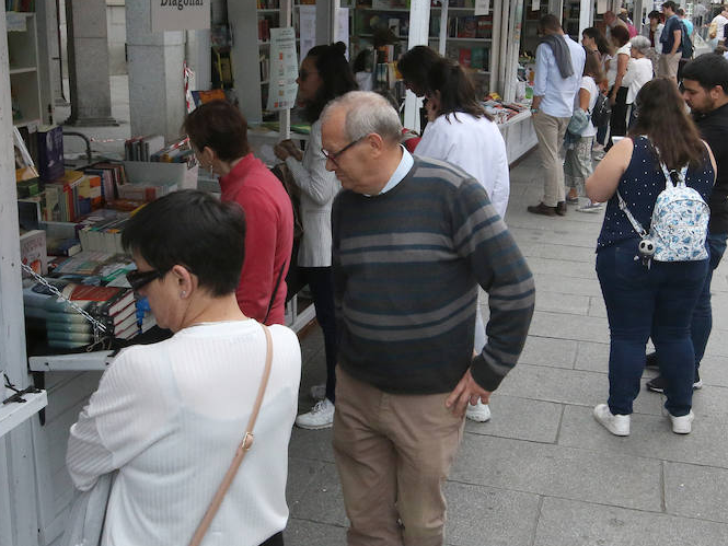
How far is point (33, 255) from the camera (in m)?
3.19
